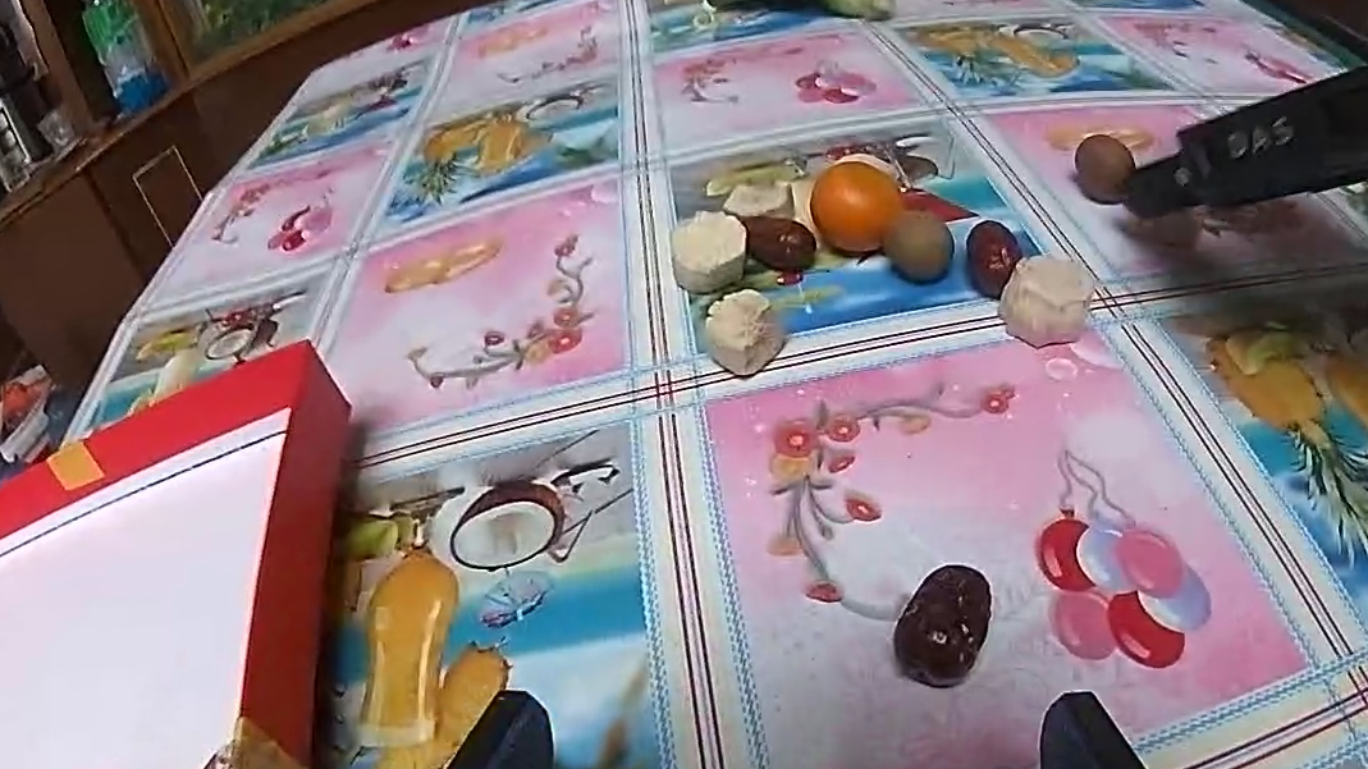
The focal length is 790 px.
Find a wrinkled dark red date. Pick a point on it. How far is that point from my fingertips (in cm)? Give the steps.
Where the fingertips would meet: at (795, 696), depth ≈ 13.1 cm
Wrinkled dark red date: at (943, 627), depth ≈ 15.9 cm
Ahead = object depth − fingertip depth = 15.9 − 13.1 = 2.8 cm
Right of the fingertips ≈ 3.0 cm
Down from the fingertips ≈ -0.7 cm
Straight-line distance = √(ahead² + right² + down²) = √(2.8² + 3.0² + (-0.7)²) = 4.2 cm
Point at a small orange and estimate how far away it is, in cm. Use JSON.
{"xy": [858, 200], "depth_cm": 24.8}
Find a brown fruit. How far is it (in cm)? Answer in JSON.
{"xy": [993, 251], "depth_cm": 23.7}
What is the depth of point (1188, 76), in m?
0.362
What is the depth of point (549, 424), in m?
0.229
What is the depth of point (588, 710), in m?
0.167
